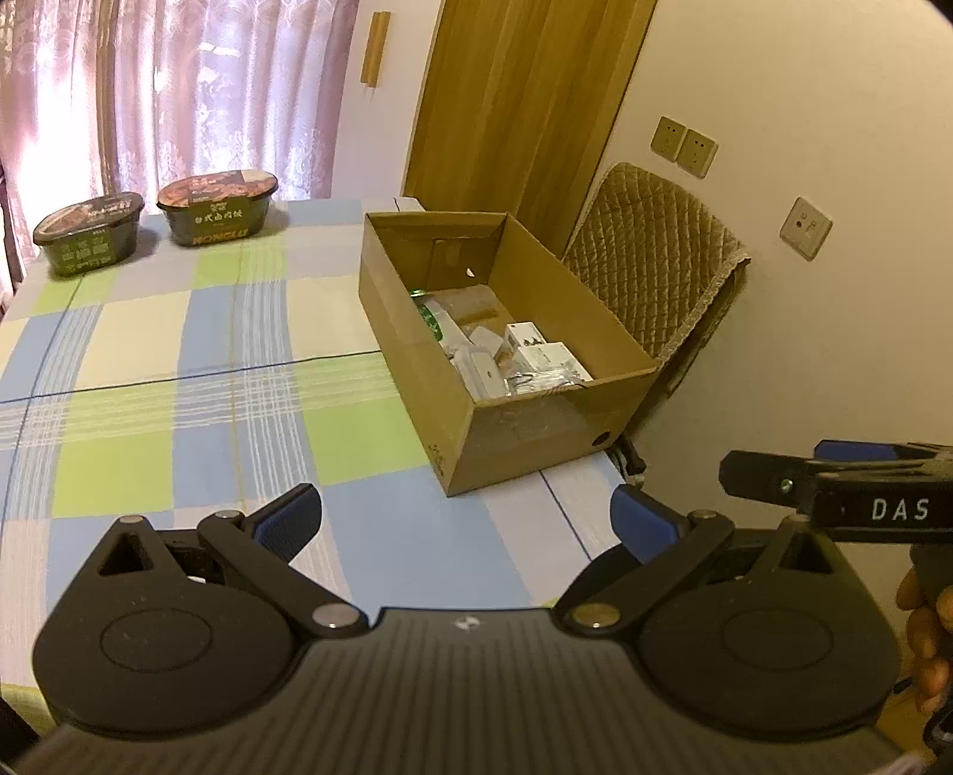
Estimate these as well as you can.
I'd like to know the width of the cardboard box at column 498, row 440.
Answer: My estimate is 24.5 cm.
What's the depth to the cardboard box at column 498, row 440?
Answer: About 37.3 cm from the camera.
